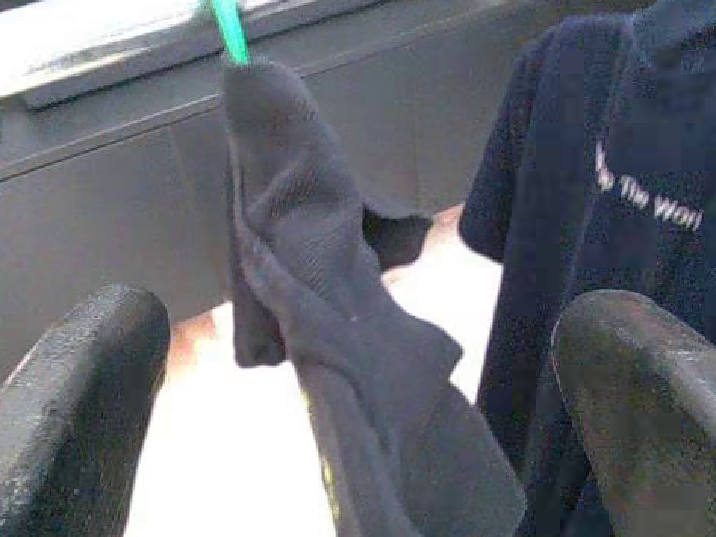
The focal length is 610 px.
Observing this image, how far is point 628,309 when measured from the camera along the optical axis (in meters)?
0.09

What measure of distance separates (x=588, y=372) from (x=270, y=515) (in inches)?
34.22

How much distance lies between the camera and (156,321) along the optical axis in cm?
9.6

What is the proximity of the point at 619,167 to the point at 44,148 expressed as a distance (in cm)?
65.7

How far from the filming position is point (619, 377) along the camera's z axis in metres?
0.08

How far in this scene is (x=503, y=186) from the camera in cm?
55.4

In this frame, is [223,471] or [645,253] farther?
[223,471]

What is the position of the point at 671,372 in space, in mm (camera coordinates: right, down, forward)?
(37, 13, 74)

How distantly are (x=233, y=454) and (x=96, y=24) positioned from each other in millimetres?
854

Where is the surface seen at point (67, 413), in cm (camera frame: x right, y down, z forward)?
(-3.1, 1.6, 6.3)

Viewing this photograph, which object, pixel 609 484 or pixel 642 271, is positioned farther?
pixel 642 271

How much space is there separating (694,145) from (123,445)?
1.058ft

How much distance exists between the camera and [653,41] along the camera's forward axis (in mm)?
329

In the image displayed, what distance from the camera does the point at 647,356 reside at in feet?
0.26

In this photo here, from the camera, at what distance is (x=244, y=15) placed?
210 millimetres

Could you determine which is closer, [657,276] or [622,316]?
[622,316]

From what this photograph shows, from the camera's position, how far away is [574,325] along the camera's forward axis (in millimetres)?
98

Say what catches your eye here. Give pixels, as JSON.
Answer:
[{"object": "black garment", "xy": [333, 322]}]
